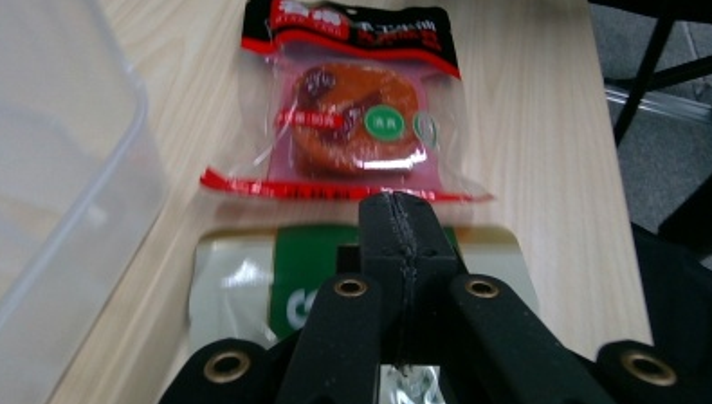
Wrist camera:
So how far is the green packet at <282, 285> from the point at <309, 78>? Looks like 3.6 in.
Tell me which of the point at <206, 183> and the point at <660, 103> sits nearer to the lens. It looks like the point at <206, 183> is nearer.
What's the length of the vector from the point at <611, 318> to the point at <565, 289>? Approximately 0.8 in.
